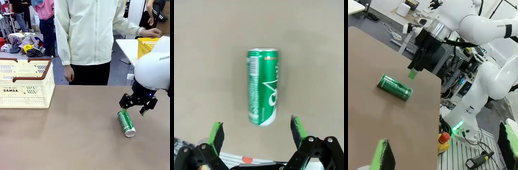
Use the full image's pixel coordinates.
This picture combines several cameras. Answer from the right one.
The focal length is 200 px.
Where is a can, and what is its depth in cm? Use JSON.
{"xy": [394, 87], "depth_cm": 74.6}
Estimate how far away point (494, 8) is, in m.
3.40
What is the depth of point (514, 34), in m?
0.65
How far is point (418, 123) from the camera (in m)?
0.71
